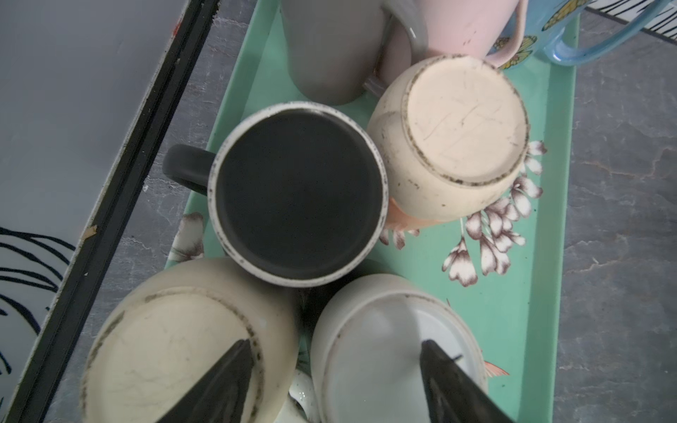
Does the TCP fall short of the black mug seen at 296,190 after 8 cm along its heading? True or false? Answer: False.
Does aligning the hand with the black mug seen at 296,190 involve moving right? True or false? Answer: False.
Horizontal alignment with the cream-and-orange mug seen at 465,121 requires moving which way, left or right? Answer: Right.
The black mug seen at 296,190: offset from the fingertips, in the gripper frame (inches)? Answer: Left by 0.6 in, up by 1.9 in, forward by 1.5 in.
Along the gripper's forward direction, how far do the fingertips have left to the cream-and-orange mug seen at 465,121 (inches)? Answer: Around 2.6 in.
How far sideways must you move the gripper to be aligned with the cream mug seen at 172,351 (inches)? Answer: Left by 2.4 in.
